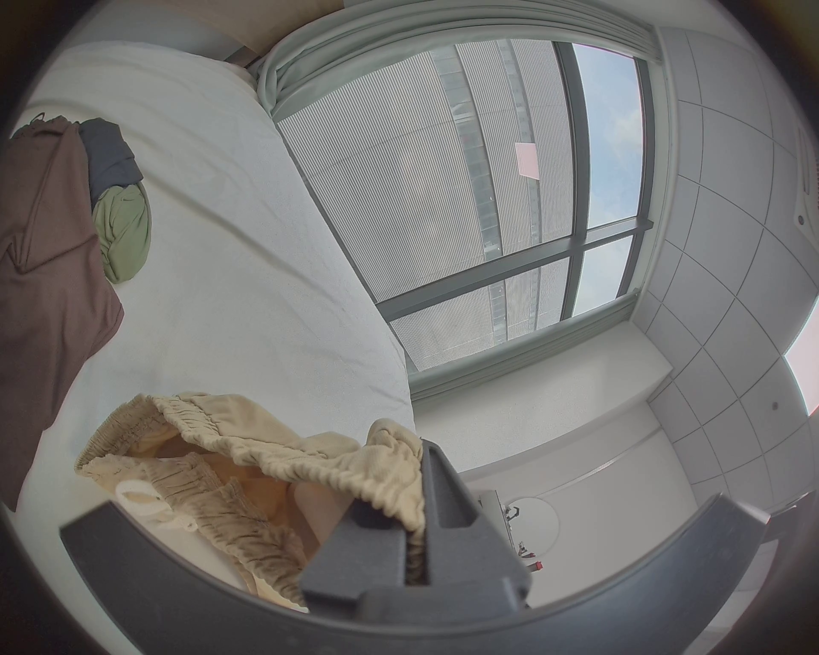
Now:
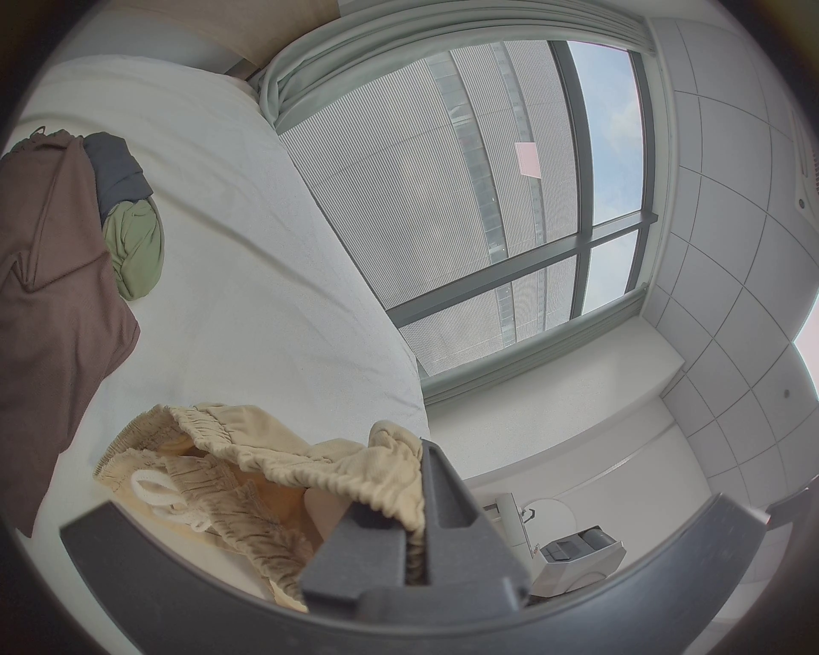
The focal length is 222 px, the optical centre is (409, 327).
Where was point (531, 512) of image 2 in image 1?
[516, 510]
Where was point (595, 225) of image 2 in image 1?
[590, 229]
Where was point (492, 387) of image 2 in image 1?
[480, 385]
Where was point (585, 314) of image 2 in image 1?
[575, 316]
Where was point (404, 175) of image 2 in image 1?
[400, 168]
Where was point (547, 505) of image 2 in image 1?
[531, 504]
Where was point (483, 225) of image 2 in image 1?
[478, 223]
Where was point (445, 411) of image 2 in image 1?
[431, 407]
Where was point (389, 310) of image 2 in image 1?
[380, 303]
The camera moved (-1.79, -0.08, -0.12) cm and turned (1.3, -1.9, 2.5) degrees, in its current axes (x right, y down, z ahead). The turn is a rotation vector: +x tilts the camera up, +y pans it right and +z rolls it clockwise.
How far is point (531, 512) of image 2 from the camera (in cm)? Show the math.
In image 1: (516, 510)
Lens distortion: too large to triangulate
Depth ≈ 167.6 cm
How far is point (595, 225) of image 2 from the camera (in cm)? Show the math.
In image 1: (590, 229)
Lens distortion: too large to triangulate
Depth ≈ 136.0 cm
